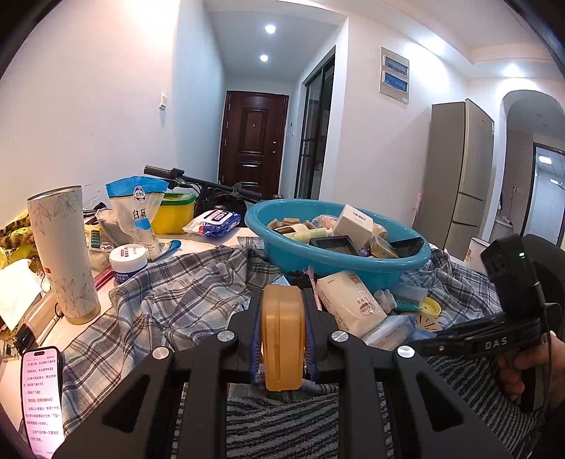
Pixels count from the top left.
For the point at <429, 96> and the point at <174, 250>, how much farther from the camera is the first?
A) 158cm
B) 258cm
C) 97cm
C) 97cm

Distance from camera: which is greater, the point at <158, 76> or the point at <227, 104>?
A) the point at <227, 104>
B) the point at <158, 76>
A) the point at <227, 104>

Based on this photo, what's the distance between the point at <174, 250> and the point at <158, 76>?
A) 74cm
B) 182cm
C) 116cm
C) 116cm

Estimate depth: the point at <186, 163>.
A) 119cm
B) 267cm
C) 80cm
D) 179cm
D) 179cm

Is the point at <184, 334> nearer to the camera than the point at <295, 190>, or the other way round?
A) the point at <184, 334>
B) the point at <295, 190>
A) the point at <184, 334>

